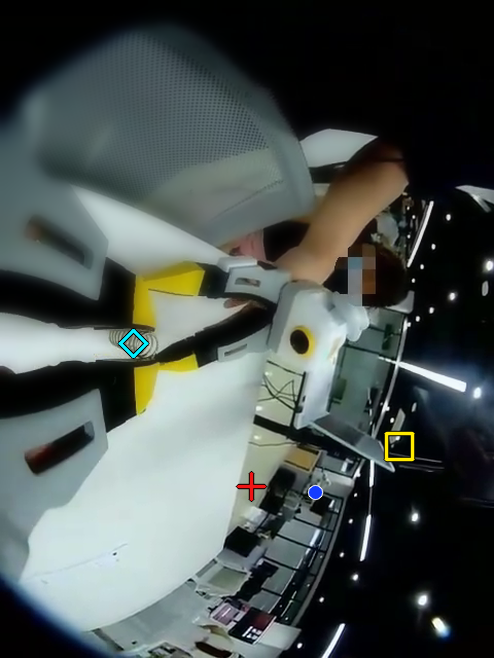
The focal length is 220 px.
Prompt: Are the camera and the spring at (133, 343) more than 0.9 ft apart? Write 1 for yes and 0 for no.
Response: 0

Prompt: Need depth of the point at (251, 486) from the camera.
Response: Depth: 10 ft.

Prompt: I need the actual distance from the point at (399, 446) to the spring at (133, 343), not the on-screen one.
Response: About 18 ft, straight-line.

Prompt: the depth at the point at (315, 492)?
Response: 13 ft.

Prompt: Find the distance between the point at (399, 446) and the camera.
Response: About 12 ft from the camera.

